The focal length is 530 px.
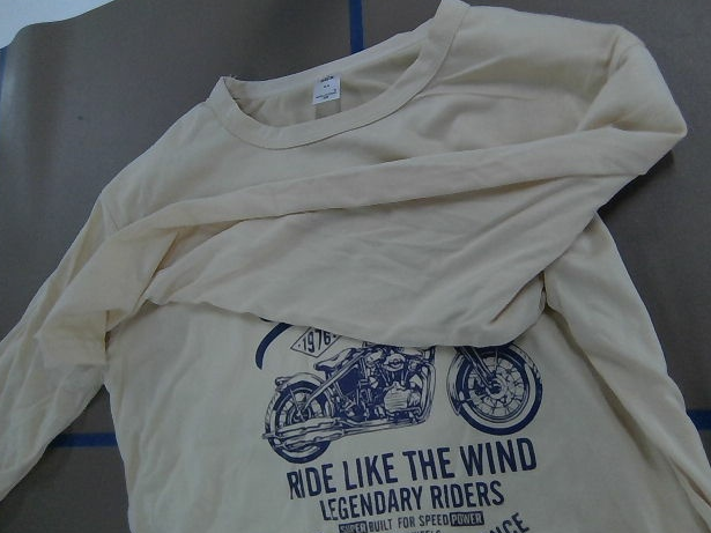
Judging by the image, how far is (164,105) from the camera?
1.508 feet

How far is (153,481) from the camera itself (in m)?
0.38

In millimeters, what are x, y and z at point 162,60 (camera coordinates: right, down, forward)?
(-170, -181, 472)

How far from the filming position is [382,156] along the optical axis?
14.23 inches

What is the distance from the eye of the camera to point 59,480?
1.372 feet

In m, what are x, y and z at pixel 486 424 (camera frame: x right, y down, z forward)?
(0.074, 0.090, 0.301)

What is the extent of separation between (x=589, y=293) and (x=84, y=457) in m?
0.38

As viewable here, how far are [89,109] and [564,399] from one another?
469 millimetres

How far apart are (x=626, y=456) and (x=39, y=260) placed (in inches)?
18.88

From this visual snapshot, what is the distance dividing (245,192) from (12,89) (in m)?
0.34

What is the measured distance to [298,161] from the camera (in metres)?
0.39

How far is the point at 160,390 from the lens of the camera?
0.39m

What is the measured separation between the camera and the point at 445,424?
310 mm

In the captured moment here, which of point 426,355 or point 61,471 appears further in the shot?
point 61,471

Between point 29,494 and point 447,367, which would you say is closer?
point 447,367

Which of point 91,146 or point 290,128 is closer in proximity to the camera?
point 290,128

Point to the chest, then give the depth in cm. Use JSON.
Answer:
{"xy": [372, 257], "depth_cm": 34.7}

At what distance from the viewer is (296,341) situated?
36.1 cm
